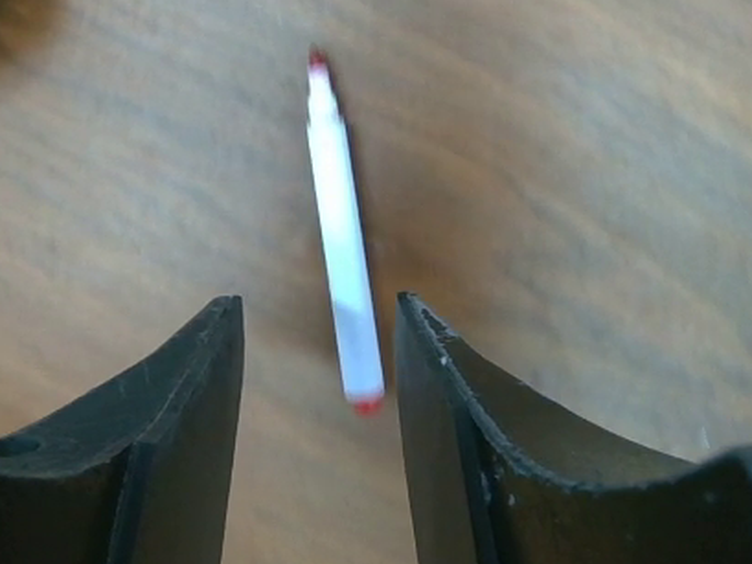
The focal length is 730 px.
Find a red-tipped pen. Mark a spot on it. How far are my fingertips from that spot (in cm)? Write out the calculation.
Where the fingertips would meet: pixel (314, 311), depth ≈ 14.9 cm
Red-tipped pen: pixel (341, 232), depth ≈ 17.2 cm
Ahead = object depth − fingertip depth = 17.2 − 14.9 = 2.3 cm
Right of the fingertips ≈ 0.6 cm
Down from the fingertips ≈ -1.6 cm
Total distance = √(ahead² + right² + down²) = √(2.3² + 0.6² + (-1.6)²) = 2.9 cm
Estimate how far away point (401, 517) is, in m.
0.19
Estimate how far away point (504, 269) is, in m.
0.17
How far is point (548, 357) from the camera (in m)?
0.18
